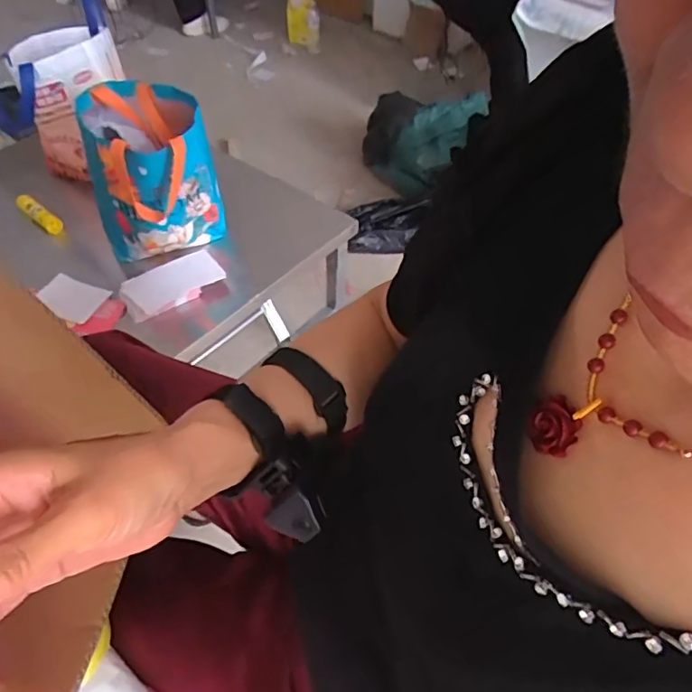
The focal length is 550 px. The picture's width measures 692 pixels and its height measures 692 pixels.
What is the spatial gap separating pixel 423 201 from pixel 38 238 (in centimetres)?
118.0

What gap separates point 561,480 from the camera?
0.21 metres

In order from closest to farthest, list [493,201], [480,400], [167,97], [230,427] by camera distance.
[480,400], [493,201], [230,427], [167,97]

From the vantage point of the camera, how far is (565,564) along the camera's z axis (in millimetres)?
203

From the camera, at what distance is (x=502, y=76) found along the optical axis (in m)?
1.97

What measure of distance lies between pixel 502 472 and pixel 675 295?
159 mm

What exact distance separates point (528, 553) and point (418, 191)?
1.75 meters

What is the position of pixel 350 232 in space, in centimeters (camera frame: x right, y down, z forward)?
(1.0, -23.1, 111.7)

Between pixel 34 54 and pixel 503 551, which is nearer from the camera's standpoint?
pixel 503 551

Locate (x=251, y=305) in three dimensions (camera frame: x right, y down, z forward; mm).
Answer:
(-167, -71, 971)

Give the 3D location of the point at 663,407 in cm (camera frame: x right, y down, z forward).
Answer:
(10.8, 2.1, 18.6)

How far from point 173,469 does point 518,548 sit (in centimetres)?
17.5

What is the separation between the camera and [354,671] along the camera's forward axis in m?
0.41

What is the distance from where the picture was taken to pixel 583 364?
20.9 centimetres

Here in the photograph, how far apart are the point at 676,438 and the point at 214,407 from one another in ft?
0.79

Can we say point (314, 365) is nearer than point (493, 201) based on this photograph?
No

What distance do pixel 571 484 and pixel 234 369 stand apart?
51.28 inches

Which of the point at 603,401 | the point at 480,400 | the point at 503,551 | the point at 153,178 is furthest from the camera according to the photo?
the point at 153,178

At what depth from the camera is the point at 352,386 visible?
39.9 cm

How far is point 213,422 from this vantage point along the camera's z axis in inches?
12.64

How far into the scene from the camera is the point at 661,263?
8.4 cm

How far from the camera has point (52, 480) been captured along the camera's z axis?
25.4 cm

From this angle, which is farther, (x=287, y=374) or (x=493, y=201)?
(x=287, y=374)
